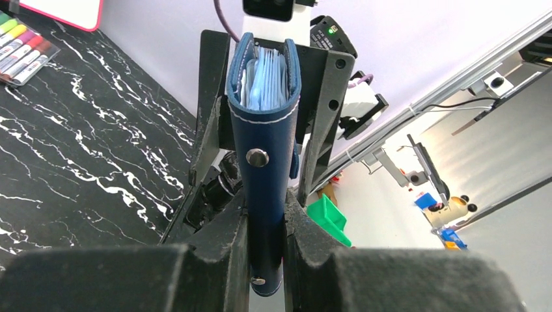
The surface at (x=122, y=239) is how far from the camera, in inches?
15.7in
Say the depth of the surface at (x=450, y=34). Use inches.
26.8in
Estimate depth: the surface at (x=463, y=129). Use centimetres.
309.8cm
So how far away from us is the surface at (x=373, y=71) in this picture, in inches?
28.9in
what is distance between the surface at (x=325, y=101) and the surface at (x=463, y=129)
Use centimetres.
358.0cm
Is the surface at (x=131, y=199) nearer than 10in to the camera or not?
no
